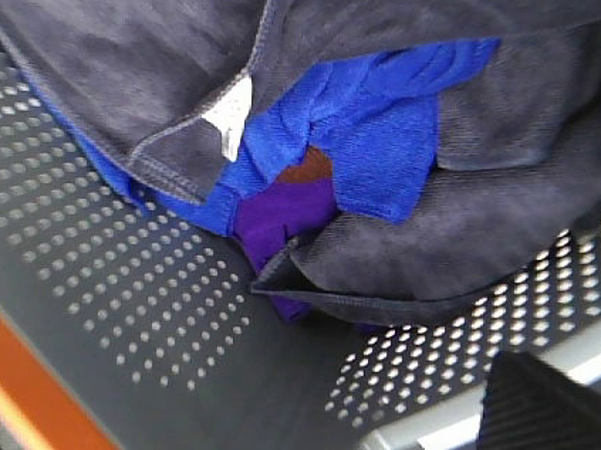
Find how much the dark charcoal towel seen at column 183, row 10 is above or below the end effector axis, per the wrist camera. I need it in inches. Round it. 2in up.
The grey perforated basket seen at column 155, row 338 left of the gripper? Yes.
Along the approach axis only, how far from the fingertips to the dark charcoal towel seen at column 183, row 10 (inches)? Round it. 9in.
